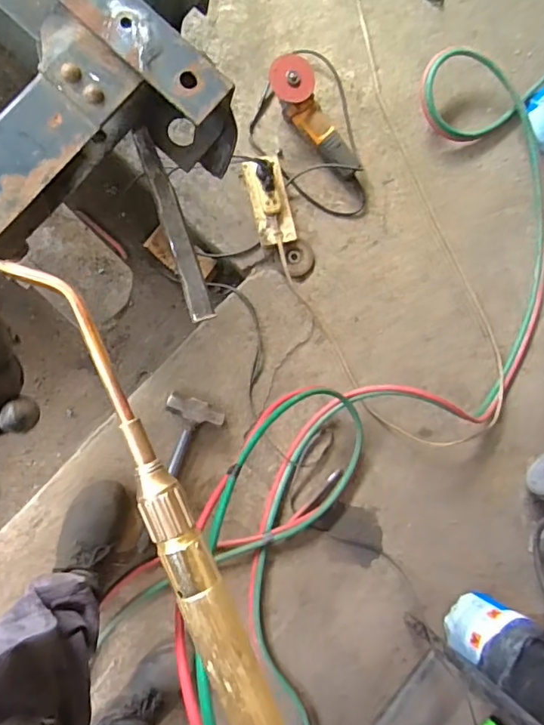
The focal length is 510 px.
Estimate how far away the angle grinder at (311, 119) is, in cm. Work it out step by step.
Edge pixels: (282, 54), (344, 180)
Real size ~ 31.2 cm
Apparent size = sqrt((344 - 282)**2 + (180 - 54)**2) = 140 px
Depth = focal length * real size / apparent size = 510 * 31.2 / 140 = 113.7 cm
